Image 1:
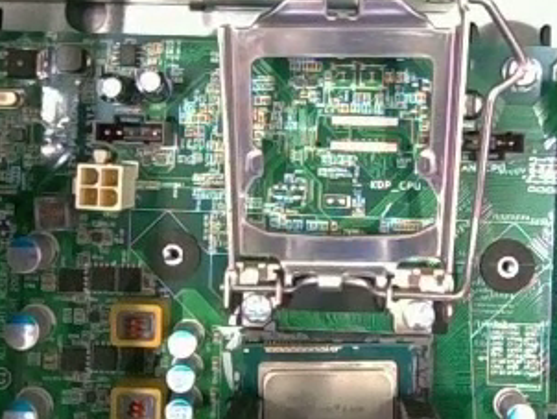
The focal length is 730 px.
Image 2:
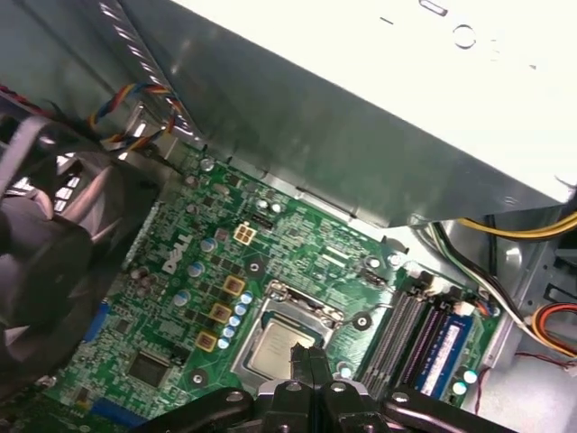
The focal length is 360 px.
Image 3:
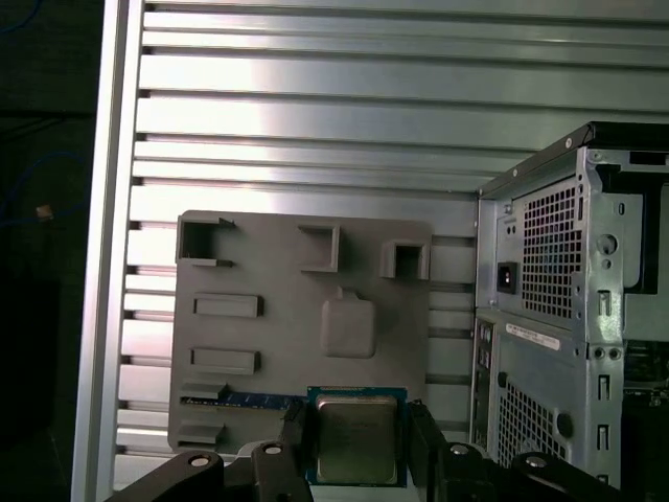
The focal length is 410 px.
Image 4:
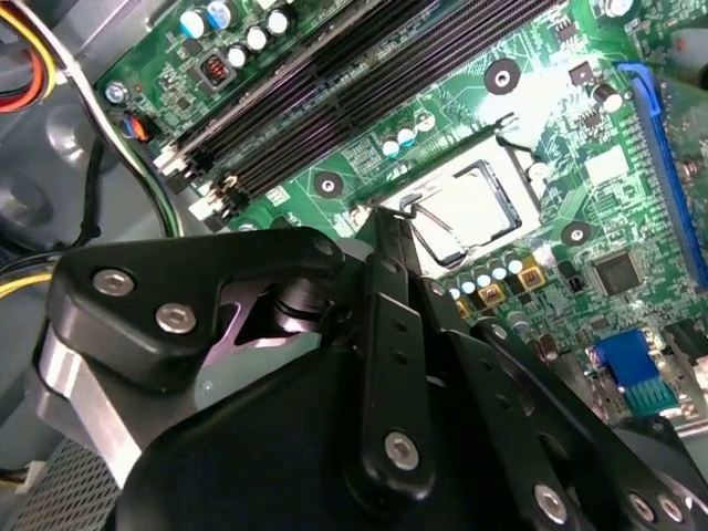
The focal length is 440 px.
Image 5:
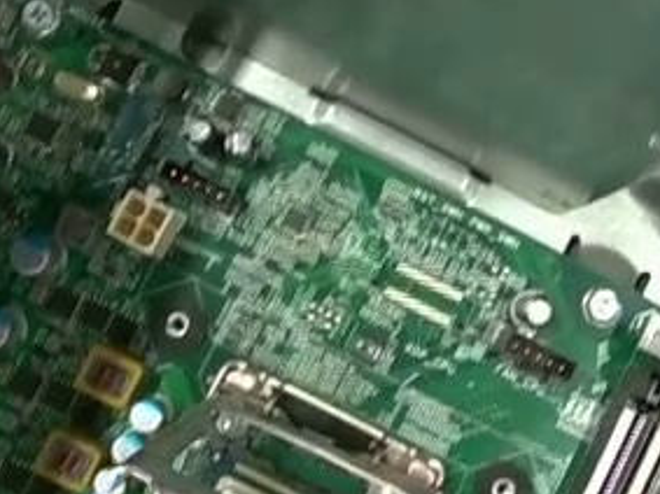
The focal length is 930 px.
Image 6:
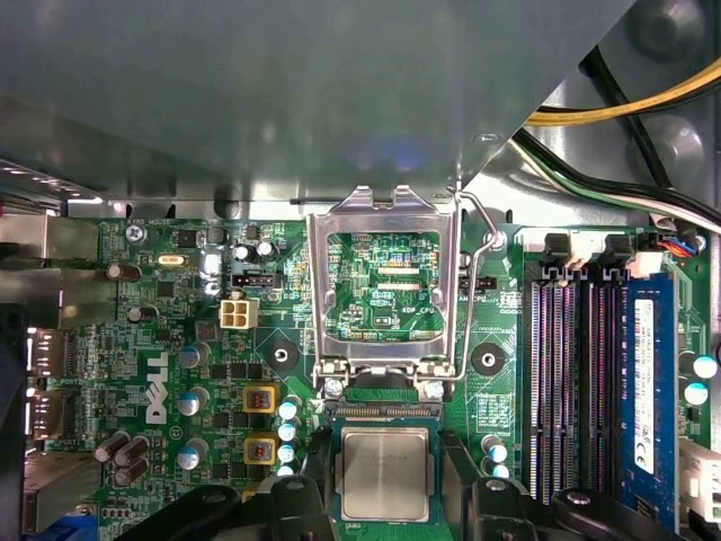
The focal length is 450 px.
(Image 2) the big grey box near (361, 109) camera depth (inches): 3.6
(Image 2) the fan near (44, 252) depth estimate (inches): 4.3
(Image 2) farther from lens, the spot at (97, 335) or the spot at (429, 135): spot at (97, 335)
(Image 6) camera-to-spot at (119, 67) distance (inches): 2.7
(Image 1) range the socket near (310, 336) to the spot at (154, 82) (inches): 2.6
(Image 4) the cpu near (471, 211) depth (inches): 7.0
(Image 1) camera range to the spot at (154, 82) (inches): 6.1
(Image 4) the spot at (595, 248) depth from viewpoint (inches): 7.4
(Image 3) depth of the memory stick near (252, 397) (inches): 13.5
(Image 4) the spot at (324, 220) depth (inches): 7.5
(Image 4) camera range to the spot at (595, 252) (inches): 7.5
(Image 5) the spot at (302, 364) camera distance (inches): 7.6
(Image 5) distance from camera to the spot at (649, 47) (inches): 4.0
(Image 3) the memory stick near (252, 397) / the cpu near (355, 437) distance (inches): 8.5
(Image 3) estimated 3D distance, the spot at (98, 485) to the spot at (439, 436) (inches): 14.6
